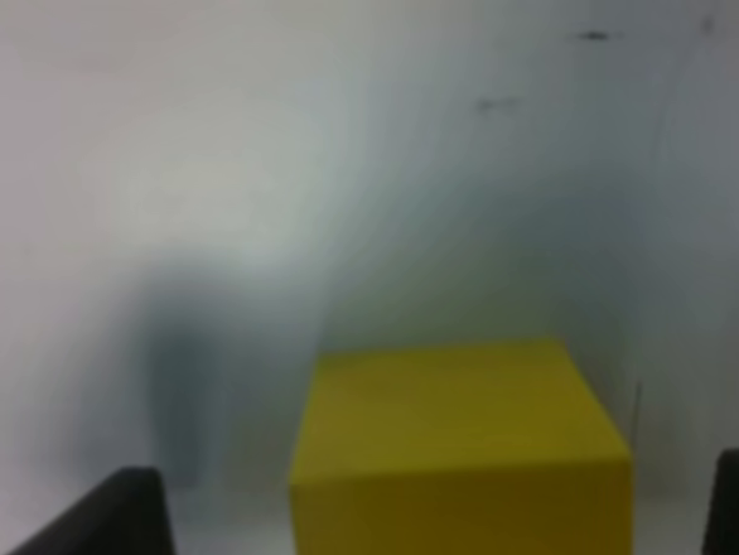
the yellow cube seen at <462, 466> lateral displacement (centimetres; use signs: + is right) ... 0.2
